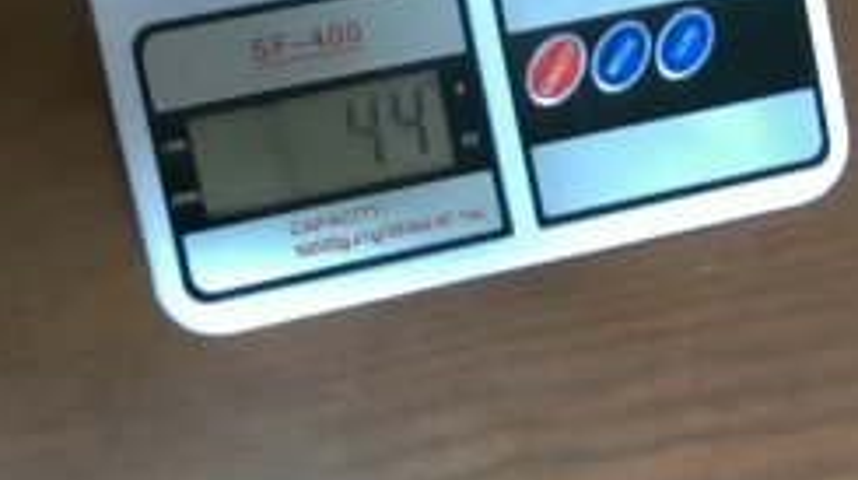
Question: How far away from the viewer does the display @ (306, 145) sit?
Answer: It's 22.5cm away.

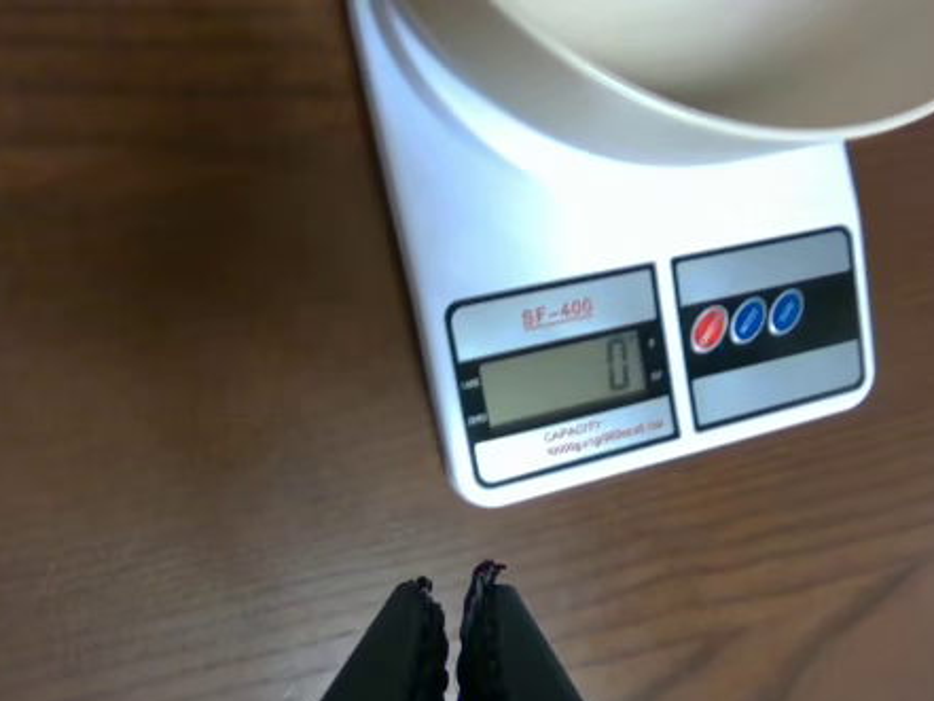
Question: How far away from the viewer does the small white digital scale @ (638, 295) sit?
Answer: It's 20.8cm away.

